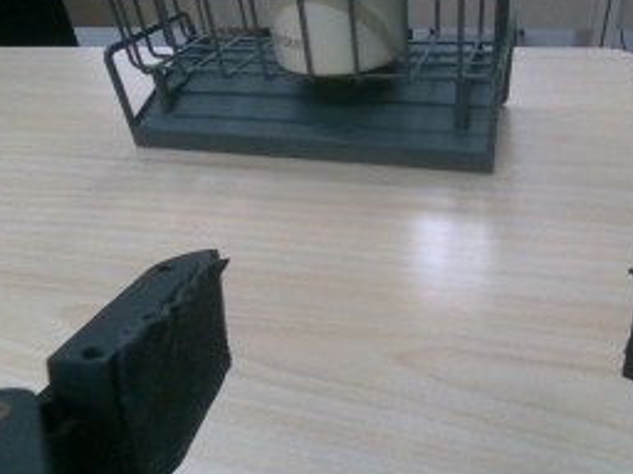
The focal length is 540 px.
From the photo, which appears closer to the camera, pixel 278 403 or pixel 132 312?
pixel 132 312

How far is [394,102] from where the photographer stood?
313 mm

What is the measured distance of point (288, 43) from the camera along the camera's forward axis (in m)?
0.294

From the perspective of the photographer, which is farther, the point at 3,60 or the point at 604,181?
the point at 3,60

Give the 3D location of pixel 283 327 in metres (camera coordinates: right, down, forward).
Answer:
(-0.012, 0.035, 0.211)

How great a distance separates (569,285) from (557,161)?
102mm

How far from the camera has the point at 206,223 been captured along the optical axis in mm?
279

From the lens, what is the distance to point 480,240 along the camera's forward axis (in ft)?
0.772

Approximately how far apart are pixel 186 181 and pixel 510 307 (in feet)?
0.655

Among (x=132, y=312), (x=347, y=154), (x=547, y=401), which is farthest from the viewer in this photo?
(x=347, y=154)

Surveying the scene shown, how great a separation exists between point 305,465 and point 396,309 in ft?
0.234

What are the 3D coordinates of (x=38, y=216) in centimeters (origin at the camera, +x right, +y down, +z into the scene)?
(-15.0, -1.1, 31.0)

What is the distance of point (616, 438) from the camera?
0.490 feet

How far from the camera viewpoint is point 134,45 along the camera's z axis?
0.341 metres

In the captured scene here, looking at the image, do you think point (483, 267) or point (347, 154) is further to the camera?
point (347, 154)

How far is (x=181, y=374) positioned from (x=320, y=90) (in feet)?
0.908

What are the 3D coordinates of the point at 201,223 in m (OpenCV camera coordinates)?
(-0.057, -0.007, 0.280)

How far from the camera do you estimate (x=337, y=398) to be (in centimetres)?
17.9

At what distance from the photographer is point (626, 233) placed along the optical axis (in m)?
0.224

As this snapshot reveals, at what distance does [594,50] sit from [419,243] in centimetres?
28.9

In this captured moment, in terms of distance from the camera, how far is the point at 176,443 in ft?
0.268

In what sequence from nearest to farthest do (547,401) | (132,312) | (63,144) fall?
(132,312) < (547,401) < (63,144)

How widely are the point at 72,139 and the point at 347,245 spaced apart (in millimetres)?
241
